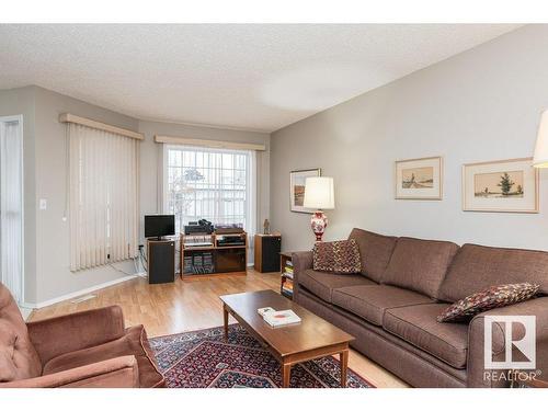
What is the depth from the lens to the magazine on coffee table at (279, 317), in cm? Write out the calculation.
Edges: (261, 317), (299, 317)
Real span parallel to the image plane ≈ 26.8 cm
Apparent span = 299 - 261 = 38 px
Focal length ≈ 310 px
Depth = focal length × real span / apparent span = 310 × 26.8 / 38 = 218.6 cm
